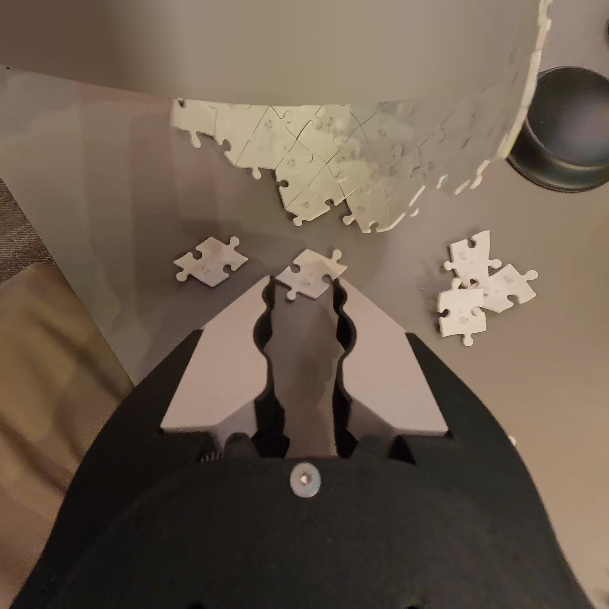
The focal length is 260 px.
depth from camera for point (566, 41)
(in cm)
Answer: 18.7
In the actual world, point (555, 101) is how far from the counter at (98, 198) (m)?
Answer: 0.297
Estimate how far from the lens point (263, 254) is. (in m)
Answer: 0.158
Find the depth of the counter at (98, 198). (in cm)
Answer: 16.0
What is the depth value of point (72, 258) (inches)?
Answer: 6.0
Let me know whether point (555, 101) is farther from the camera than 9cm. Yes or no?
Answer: Yes.
